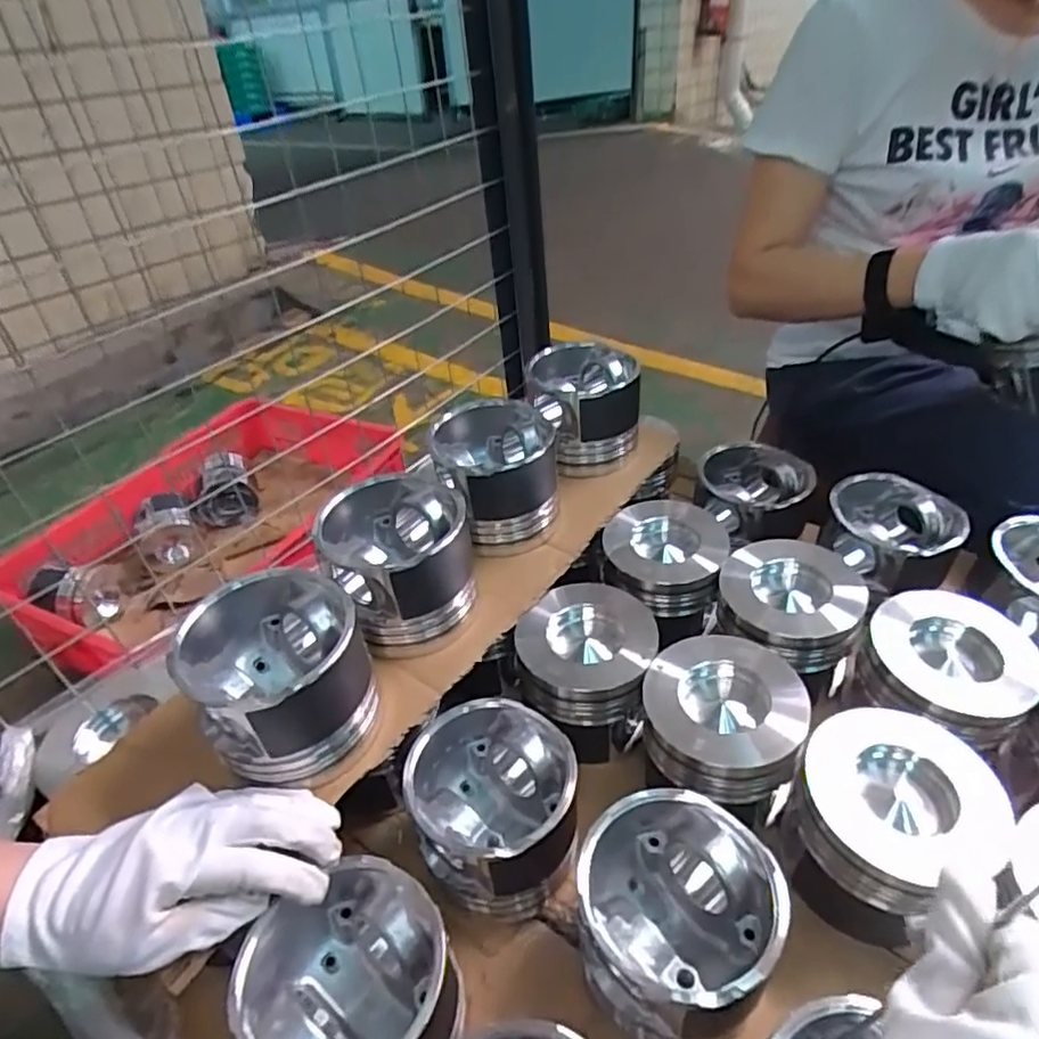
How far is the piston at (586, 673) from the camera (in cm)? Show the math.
Endpoints: (586, 582), (586, 764)
Physical size ≈ 15.1 cm
Apparent size = 764 − 582 = 182 px
Focal length ≈ 670 px
Distance from the camera = focal length × physical size ÷ apparent size = 670 × 15.1 ÷ 182 = 55.6 cm
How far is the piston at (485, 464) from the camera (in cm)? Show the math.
Endpoints: (492, 398), (492, 548)
Physical size ≈ 13.7 cm
Apparent size = 548 − 398 = 150 px
Distance from the camera = focal length × physical size ÷ apparent size = 670 × 13.7 ÷ 150 = 61.2 cm
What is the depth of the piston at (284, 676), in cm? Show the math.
Endpoints: (228, 583), (336, 763)
Physical size ≈ 13.9 cm
Apparent size = √((336 − 228)² + (763 − 583)²) = 210 px
Distance from the camera = focal length × physical size ÷ apparent size = 670 × 13.9 ÷ 210 = 44.3 cm
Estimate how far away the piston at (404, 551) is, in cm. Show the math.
Endpoints: (391, 473), (391, 653)
Physical size ≈ 14.3 cm
Apparent size = 653 − 473 = 180 px
Distance from the camera = focal length × physical size ÷ apparent size = 670 × 14.3 ÷ 180 = 53.2 cm
